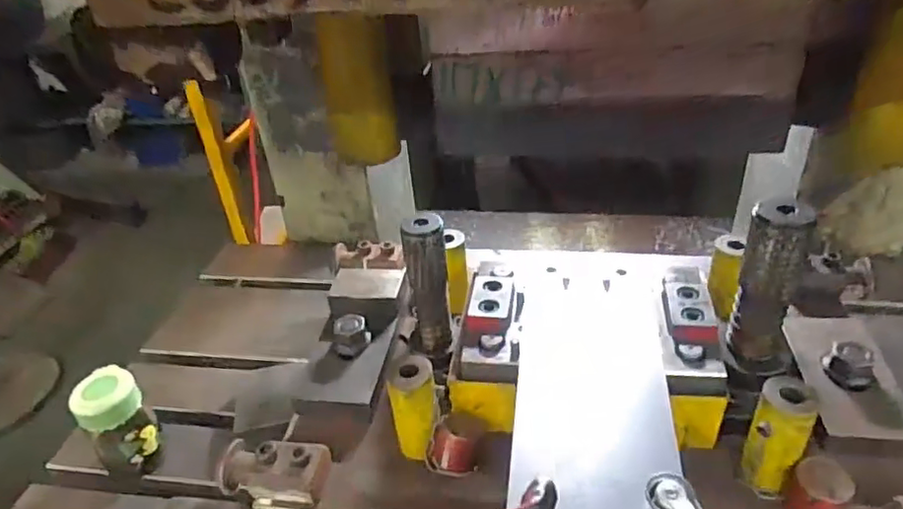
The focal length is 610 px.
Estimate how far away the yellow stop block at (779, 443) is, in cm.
48.5
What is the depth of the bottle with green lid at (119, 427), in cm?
69.7
